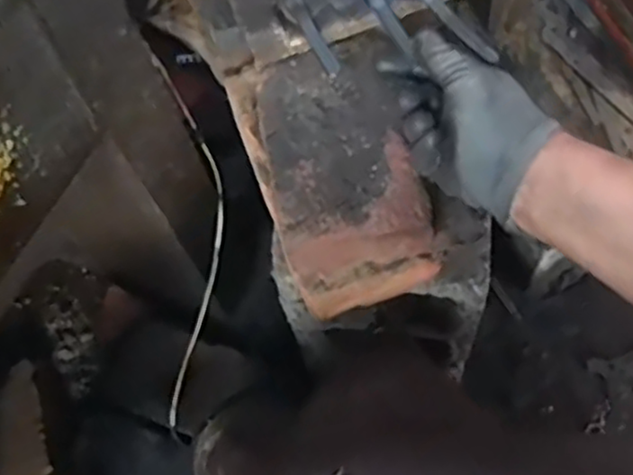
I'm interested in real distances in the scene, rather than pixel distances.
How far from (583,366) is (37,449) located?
2.200 feet

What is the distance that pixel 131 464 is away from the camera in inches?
34.93

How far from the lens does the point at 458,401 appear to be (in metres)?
0.543

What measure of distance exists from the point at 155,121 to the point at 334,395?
286mm

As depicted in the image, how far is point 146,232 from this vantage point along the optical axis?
2.530ft

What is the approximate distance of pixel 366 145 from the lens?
0.534 m

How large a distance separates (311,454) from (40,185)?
0.271m

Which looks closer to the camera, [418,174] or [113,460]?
[418,174]

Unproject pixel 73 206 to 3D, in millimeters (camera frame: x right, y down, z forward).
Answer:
(-265, -35, 795)

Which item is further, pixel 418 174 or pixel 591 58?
pixel 591 58

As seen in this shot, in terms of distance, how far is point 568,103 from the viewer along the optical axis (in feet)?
2.166

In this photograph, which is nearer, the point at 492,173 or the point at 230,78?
the point at 492,173

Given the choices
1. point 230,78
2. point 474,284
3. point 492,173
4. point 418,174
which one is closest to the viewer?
point 492,173

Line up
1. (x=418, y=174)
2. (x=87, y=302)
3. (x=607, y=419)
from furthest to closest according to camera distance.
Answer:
(x=87, y=302) → (x=607, y=419) → (x=418, y=174)

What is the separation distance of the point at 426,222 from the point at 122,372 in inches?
23.59

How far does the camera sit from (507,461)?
0.440m

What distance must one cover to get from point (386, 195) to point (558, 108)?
0.847 feet

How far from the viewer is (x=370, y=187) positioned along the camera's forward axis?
516mm

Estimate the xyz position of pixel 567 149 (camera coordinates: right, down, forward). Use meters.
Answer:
(0.147, -0.052, 0.408)

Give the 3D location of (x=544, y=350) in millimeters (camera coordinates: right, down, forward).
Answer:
(298, 146, 926)

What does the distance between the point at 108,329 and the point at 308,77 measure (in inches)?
22.72

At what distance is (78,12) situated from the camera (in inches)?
19.60

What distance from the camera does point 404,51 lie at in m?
0.496
